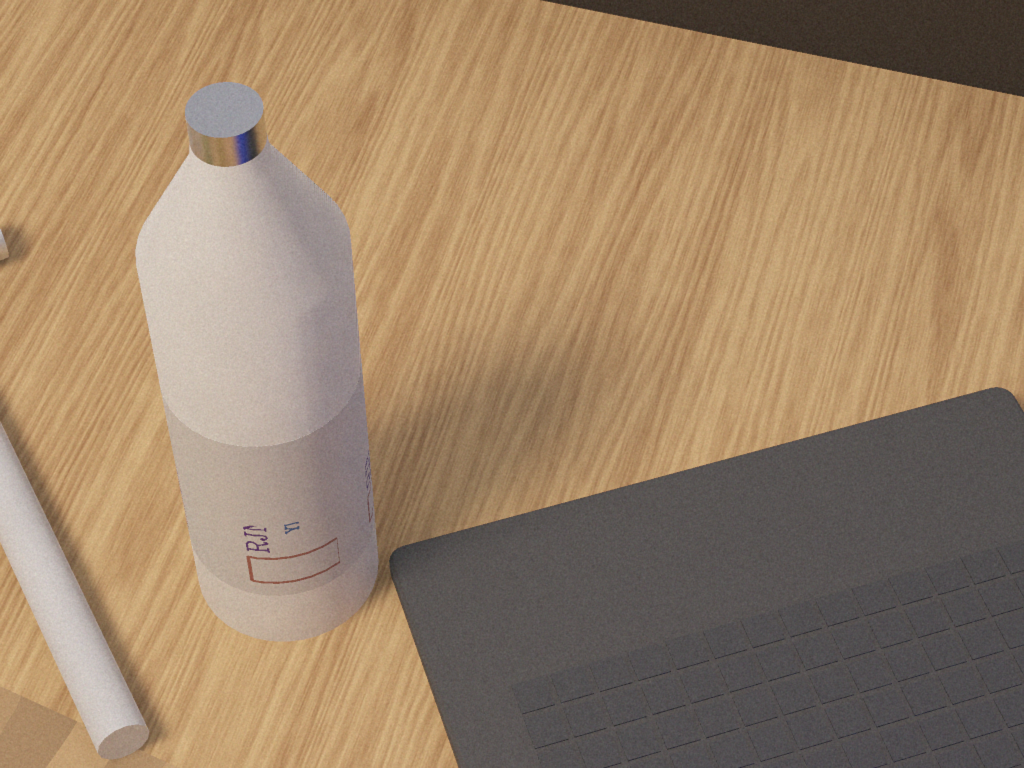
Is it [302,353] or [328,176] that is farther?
[328,176]

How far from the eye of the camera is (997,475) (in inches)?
44.83

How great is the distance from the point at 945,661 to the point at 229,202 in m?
0.41

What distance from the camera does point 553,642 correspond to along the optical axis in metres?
1.08

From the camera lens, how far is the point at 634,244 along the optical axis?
1.25 meters

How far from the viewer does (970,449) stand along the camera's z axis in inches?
45.22

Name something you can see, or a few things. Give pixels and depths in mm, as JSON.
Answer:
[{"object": "bottle", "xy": [261, 376], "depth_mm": 936}]

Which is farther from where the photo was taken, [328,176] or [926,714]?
[328,176]

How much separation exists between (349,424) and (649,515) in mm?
192

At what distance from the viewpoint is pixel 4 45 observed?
53.11 inches

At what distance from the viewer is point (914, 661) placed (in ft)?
3.51

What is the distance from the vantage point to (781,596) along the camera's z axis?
3.592 feet

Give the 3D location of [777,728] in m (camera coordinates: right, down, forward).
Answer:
(0.121, 0.157, 1.049)

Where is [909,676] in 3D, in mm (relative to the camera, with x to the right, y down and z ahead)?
(184, 136, 1066)

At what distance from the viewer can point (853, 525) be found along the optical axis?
1.12 meters

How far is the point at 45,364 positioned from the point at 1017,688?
519 mm

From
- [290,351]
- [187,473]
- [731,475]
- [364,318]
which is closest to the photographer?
[290,351]

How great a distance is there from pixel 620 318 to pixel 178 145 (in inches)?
10.92
